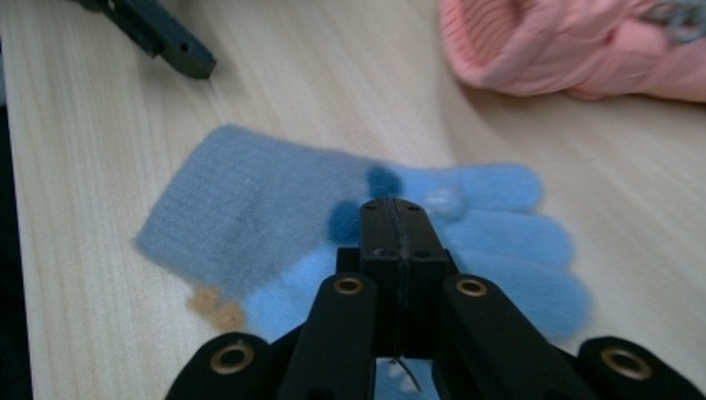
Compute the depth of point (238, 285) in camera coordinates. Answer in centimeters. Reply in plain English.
The range from the camera to point (238, 285) is 12.1 centimeters.
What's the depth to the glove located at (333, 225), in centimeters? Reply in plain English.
The range from the camera to the glove located at (333, 225) is 12.2 centimeters.
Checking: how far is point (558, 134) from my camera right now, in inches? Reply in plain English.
Point (558, 134) lies at roughly 5.3 inches from the camera.
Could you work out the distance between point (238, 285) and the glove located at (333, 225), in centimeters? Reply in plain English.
Straight-line distance, point (238, 285) to the glove located at (333, 225): 3.7 centimeters.
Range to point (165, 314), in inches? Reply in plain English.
The estimated depth of point (165, 314) from the camera is 4.7 inches.
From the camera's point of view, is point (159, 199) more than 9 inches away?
no
